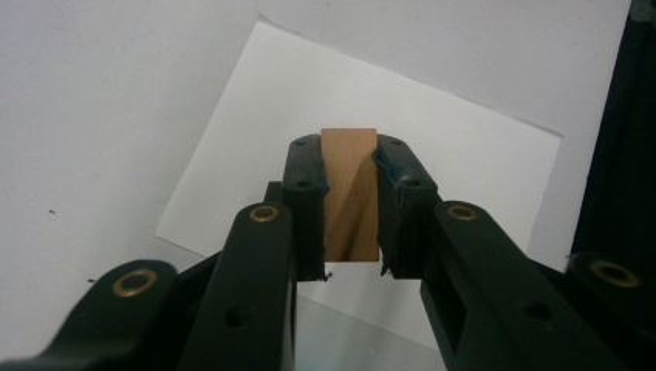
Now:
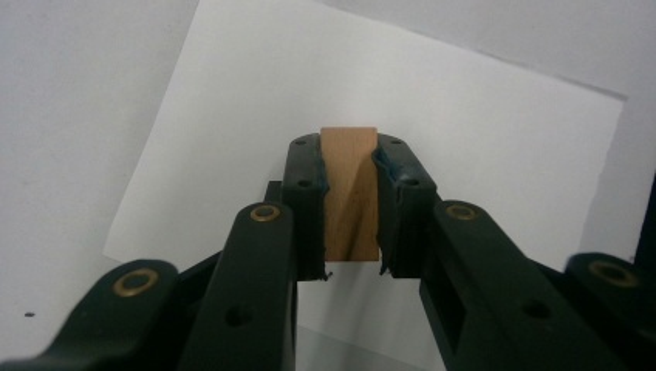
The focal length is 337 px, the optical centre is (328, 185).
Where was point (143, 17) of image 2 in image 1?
[201, 54]
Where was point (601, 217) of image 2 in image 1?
[544, 224]
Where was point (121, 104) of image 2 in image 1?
[179, 118]
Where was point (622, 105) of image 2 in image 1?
[560, 141]
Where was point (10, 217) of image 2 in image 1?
[83, 201]
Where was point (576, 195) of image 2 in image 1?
[526, 206]
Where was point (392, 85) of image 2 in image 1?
[389, 116]
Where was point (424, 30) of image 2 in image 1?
[415, 76]
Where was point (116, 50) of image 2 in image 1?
[178, 76]
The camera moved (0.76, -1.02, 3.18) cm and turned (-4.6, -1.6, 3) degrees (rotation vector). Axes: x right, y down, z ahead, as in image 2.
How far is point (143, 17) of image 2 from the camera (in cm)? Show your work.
Match in image 1: (201, 54)
Lens distortion: small
With the camera's turn undone = (201, 54) rotated by (4.6, 1.6, -3) degrees = (200, 30)
Shift in x = 200 - 143 = 57 px
Pixels from centre = 200 - 328 = -128 px
Depth = (focal length * move right - pixels from centre * move ahead) / shift = (337 * 0.76 - (-128) * 3.18) / 57 = (256.12 - (-407.04)) / 57 = 663.16 / 57 = 11.6 cm
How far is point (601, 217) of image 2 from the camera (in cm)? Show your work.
Match in image 1: (544, 224)
Lens distortion: small
With the camera's turn undone = (544, 224) rotated by (4.6, 1.6, -3) degrees = (558, 186)
Shift in x = 558 - 601 = -43 px
Pixels from centre = 558 - 328 = 230 px
Depth = (focal length * move right - pixels from centre * move ahead) / shift = (337 * 0.76 - 230 * 3.18) / (-43) = (256.12 - 731.4) / (-43) = -475.28 / (-43) = 11.1 cm
